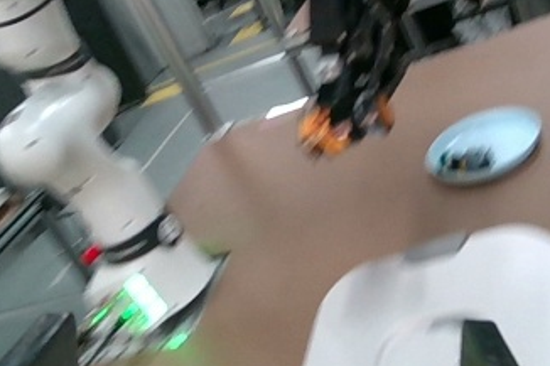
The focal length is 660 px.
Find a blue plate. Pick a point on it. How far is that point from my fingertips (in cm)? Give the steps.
Where the fingertips would meet: pixel (275, 333), depth ≈ 16.4 cm
Blue plate: pixel (491, 142), depth ≈ 104.2 cm
Ahead = object depth - fingertip depth = 104.2 - 16.4 = 87.8 cm
Right of the fingertips ≈ 28.8 cm
Down from the fingertips ≈ 1.5 cm
Total distance = sqrt(ahead^2 + right^2 + down^2) = sqrt(87.8^2 + 28.8^2 + 1.5^2) = 92.4 cm
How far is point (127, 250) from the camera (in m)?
0.941
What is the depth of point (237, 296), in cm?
100.0
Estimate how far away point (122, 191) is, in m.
0.929
